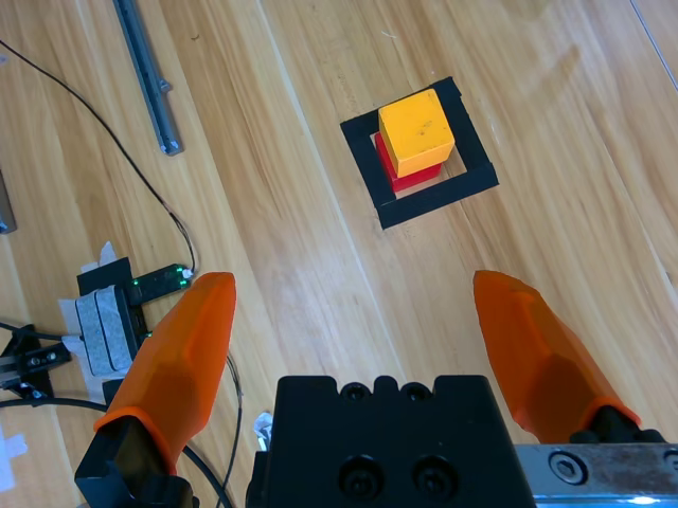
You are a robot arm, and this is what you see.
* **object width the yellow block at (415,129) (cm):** 4
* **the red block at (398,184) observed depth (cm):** 34
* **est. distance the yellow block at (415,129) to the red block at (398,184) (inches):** 3
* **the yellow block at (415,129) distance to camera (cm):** 27
